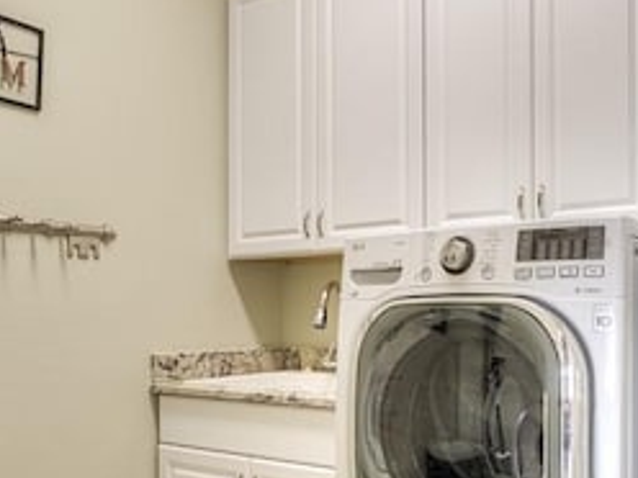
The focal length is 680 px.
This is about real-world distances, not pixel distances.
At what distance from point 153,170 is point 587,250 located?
1.69 metres

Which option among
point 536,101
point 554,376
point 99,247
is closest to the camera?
point 554,376

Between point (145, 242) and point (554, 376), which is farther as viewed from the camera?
point (145, 242)

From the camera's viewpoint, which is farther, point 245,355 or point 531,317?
point 245,355

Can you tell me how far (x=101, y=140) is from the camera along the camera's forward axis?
2387 mm

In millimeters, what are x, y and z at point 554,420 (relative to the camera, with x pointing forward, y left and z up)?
(1170, -441, -339)

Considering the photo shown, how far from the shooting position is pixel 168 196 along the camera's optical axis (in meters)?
2.54

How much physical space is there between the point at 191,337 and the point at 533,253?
1.59 meters

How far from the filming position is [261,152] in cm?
261

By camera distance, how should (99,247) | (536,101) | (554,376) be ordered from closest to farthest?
1. (554,376)
2. (536,101)
3. (99,247)

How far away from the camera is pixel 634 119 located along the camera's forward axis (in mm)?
1710

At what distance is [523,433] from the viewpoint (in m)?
1.24

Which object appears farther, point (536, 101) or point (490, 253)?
point (536, 101)

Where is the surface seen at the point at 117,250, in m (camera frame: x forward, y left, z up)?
(2.38, 0.62, -0.06)

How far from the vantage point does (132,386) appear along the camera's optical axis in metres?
2.38

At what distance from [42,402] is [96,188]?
680 mm

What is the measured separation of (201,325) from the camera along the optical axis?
8.52 ft

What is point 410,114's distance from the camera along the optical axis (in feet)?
7.14

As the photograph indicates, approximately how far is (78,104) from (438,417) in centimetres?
156

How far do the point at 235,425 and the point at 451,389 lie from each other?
3.12 ft

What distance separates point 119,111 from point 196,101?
313mm

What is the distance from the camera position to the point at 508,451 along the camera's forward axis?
127 cm

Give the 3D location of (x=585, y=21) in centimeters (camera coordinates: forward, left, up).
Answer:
(182, -74, 59)
